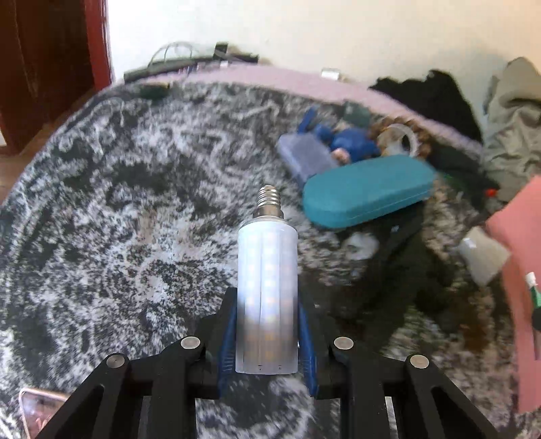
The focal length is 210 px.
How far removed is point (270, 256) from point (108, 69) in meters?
0.911

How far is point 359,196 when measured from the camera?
193 mm

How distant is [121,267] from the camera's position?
0.176 meters

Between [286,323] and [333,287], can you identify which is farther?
[333,287]

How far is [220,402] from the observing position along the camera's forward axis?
0.126 meters

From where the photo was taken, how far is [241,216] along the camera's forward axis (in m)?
0.219

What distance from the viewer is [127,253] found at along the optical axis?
7.31 inches

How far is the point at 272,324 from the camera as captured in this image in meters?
0.095

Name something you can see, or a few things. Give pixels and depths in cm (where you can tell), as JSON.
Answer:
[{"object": "grey mottled blanket", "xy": [135, 202]}, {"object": "blue doll", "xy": [348, 142], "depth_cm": 24.1}, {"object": "phone", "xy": [37, 411]}, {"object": "white LED corn bulb", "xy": [267, 286], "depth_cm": 10.1}, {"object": "teal glasses case", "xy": [365, 190]}, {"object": "tape roll", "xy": [398, 135]}]

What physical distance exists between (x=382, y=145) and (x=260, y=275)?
0.285 metres

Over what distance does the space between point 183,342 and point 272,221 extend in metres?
0.071

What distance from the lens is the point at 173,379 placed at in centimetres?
5.4

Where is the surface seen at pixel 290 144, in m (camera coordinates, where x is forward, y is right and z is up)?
(0.246, 0.025, 0.092)

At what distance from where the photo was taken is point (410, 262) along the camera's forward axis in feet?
0.554

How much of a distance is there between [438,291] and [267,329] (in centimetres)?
17.5

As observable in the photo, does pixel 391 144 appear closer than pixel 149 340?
No

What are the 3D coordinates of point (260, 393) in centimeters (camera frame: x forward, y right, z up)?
(13.1, -0.6, -12.5)

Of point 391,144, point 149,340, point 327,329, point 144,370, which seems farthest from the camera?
point 391,144
